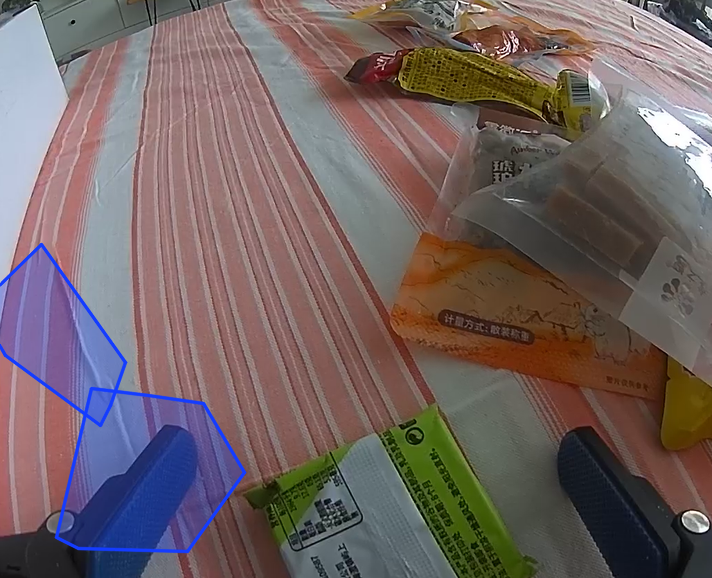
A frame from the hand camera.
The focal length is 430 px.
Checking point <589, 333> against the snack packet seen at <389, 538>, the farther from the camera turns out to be point <589, 333>.
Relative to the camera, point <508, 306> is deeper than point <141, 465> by 5 cm.
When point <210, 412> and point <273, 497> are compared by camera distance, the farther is point <210, 412>.
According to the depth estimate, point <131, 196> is 19 cm from the camera.
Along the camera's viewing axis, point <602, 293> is 11 cm out.
